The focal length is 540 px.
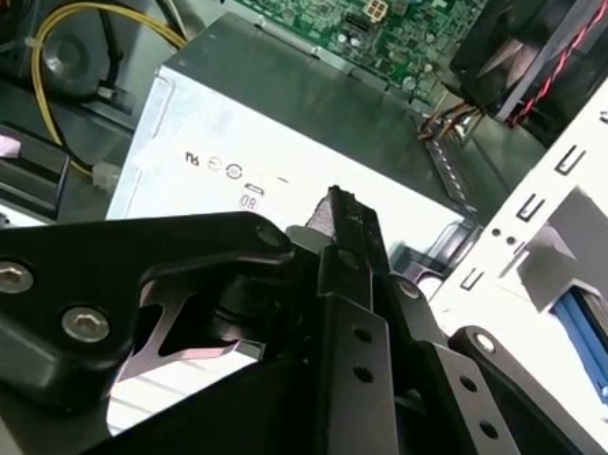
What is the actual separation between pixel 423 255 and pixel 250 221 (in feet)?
0.423

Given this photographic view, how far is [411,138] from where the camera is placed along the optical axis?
0.288 metres

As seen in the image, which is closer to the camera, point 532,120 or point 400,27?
point 532,120

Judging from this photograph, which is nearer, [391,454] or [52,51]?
[391,454]

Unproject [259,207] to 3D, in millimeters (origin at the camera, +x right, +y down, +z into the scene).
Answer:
(-18, -8, 225)

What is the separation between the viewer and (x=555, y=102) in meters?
0.197

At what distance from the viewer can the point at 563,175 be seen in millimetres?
197

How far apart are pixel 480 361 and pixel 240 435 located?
0.193ft

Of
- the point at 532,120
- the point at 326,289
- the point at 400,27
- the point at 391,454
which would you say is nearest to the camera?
the point at 391,454

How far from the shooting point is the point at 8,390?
7.1 centimetres

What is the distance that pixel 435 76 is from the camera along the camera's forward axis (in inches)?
13.14

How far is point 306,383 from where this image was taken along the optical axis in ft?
0.275

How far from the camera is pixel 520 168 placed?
23.6 cm

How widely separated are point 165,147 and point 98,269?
5.37 inches

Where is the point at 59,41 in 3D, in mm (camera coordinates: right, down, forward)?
(-153, -116, 342)

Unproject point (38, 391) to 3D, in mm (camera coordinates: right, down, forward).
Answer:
(-35, 22, 69)

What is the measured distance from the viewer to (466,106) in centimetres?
27.8

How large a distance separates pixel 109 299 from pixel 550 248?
384 millimetres

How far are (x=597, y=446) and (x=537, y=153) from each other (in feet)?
0.469

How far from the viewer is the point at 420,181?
234 millimetres

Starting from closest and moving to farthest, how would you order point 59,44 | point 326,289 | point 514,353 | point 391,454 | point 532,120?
point 391,454 → point 326,289 → point 532,120 → point 59,44 → point 514,353

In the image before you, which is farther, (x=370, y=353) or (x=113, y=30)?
(x=113, y=30)
